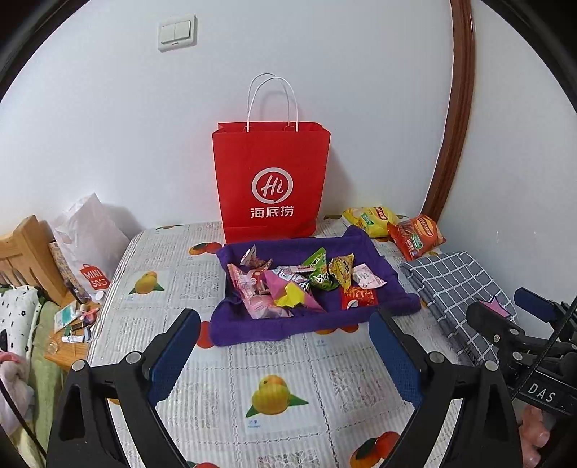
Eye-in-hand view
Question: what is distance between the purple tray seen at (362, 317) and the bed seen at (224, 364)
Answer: Straight line: 240 millimeters.

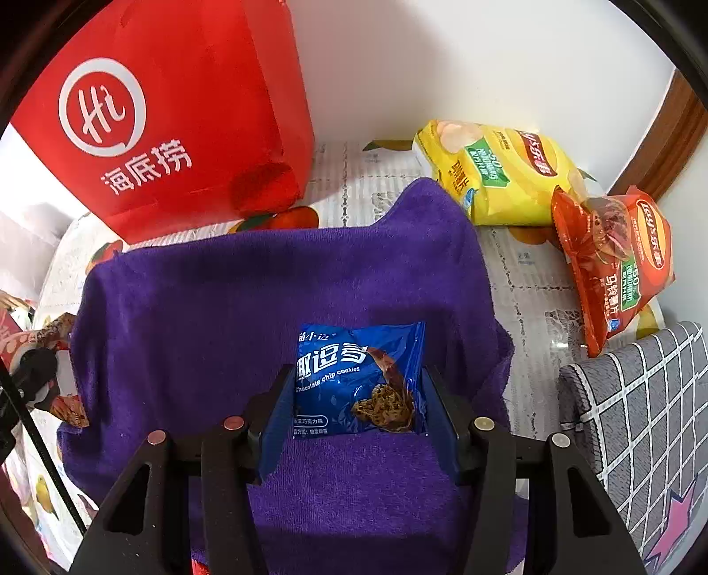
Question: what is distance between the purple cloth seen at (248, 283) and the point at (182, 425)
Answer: Straight line: 110 millimeters.

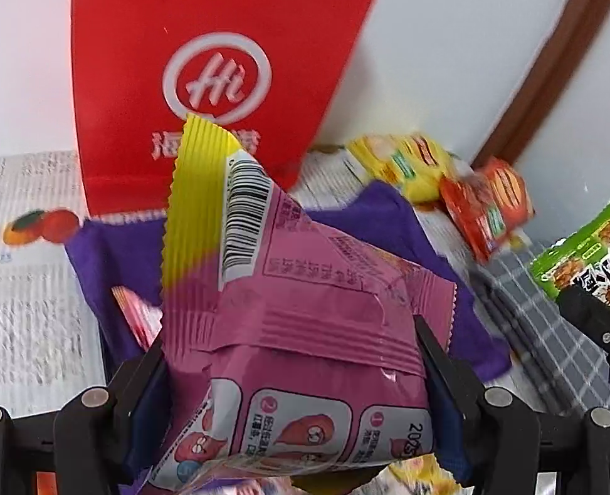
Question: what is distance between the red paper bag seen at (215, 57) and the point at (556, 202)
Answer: Straight line: 653 millimeters.

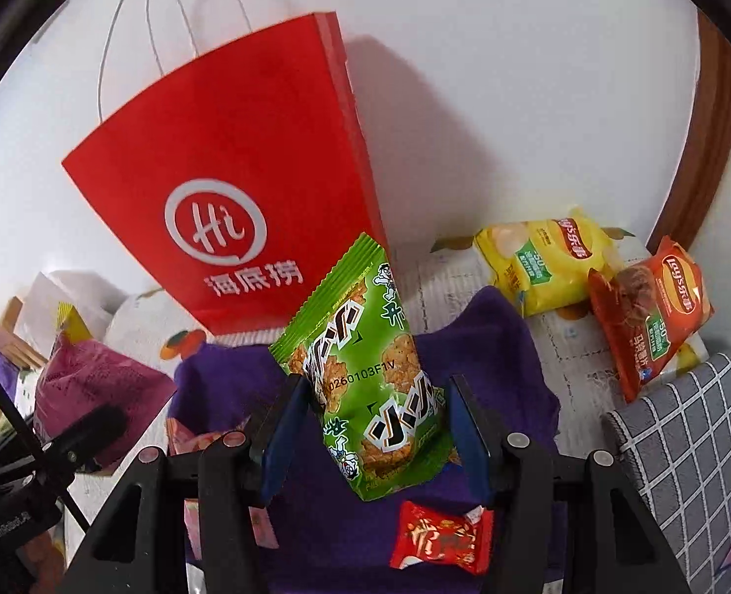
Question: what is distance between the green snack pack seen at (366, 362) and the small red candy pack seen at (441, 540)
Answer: Straight line: 159 millimeters.

